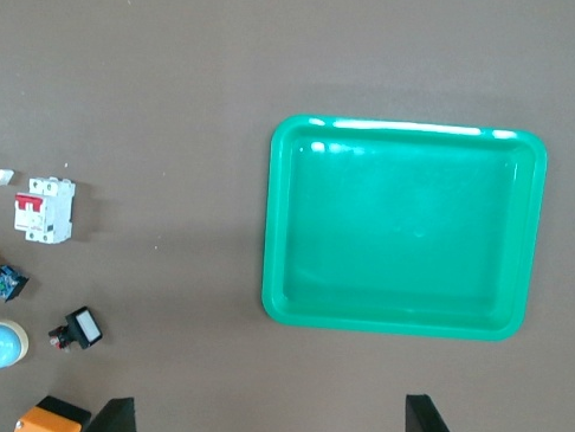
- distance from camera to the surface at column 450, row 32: 21.9in
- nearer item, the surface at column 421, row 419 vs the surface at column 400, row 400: the surface at column 421, row 419
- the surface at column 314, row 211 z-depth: 23.3in
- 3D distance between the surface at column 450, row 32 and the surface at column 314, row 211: 10.7in
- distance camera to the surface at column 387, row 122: 21.8in
